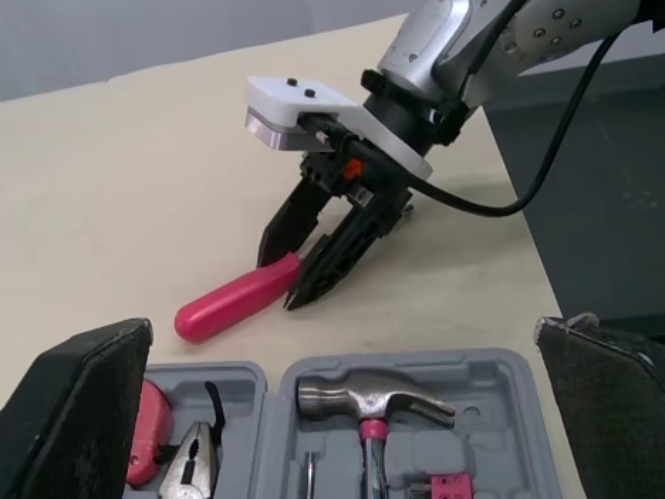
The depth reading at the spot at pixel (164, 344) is 327mm.
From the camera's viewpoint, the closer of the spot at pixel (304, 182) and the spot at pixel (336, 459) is the spot at pixel (336, 459).
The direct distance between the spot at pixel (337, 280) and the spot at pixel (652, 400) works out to 262mm.
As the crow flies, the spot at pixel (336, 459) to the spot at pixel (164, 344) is 137mm.
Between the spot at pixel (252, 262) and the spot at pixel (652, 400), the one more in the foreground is the spot at pixel (652, 400).
